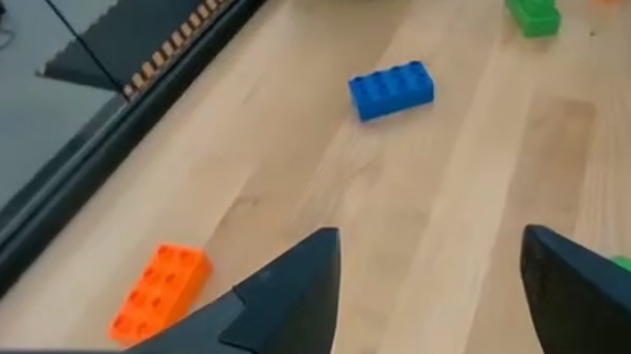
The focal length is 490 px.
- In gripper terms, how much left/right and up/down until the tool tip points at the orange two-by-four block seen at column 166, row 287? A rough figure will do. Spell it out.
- left by six inches, down by five inches
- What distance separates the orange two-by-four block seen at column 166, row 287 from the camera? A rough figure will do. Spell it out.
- twelve inches
